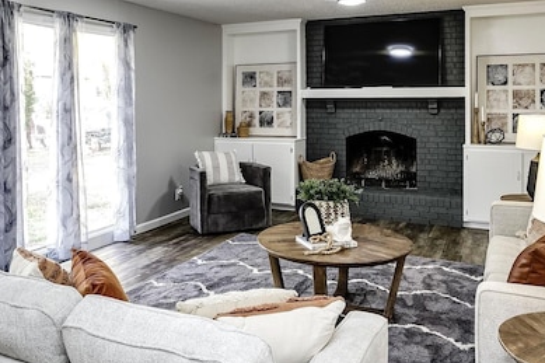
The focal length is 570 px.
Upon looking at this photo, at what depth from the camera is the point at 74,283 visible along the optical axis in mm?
1908

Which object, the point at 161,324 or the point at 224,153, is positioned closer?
the point at 161,324

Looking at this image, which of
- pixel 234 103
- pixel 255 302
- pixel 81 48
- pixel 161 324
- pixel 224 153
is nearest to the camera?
pixel 161 324

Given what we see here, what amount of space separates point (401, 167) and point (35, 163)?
446 centimetres

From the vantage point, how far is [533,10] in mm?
6288

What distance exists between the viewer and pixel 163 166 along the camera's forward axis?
6.49 m

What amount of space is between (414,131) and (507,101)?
1.07 metres

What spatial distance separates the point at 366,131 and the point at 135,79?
3.02 metres

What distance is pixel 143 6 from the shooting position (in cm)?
599

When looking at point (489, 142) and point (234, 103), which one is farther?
point (234, 103)

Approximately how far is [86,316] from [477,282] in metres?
3.51

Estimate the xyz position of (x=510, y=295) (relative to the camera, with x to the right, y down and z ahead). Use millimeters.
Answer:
(920, 442, 2265)

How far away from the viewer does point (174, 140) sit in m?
6.67

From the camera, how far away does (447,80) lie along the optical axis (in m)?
6.85

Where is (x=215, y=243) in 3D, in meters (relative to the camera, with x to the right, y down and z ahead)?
(-0.58, 0.62, 5.65)

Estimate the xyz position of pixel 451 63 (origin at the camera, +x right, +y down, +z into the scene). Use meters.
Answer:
(2.06, -1.35, 6.85)

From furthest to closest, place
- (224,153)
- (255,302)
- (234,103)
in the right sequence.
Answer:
(234,103), (224,153), (255,302)

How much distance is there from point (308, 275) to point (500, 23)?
3.98 metres

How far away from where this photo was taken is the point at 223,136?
298 inches

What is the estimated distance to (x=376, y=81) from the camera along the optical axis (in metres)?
7.05

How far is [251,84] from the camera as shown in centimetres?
775

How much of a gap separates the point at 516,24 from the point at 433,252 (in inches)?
116
